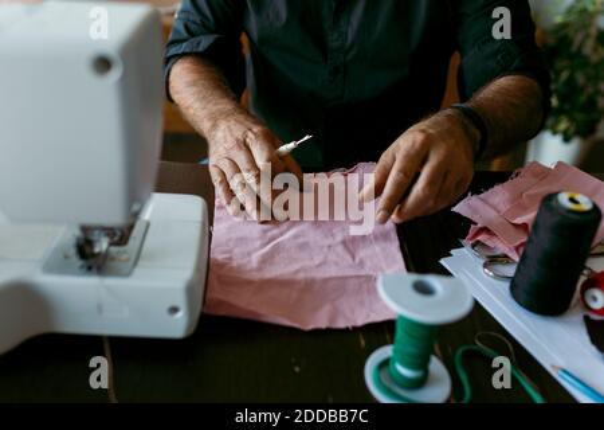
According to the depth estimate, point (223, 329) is 82.2 centimeters from the camera.
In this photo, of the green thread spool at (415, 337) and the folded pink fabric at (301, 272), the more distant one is the folded pink fabric.
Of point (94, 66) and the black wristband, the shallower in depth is point (94, 66).
